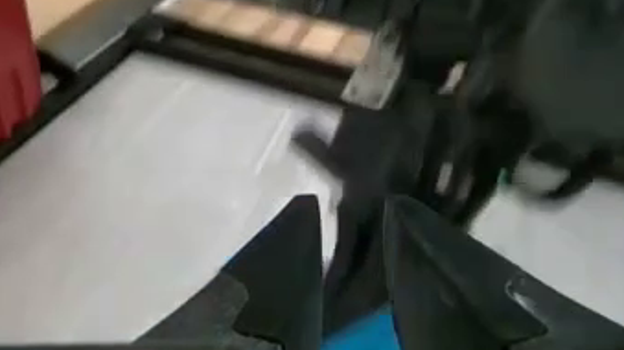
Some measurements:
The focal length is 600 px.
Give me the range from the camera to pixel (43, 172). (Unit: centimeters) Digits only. 57.6
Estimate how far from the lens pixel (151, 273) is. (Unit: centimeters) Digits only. 50.8
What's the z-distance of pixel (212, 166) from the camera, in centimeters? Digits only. 61.4
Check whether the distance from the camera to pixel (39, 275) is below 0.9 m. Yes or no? yes
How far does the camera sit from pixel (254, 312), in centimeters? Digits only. 6.6
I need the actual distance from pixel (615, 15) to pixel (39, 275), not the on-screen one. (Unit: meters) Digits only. 0.453
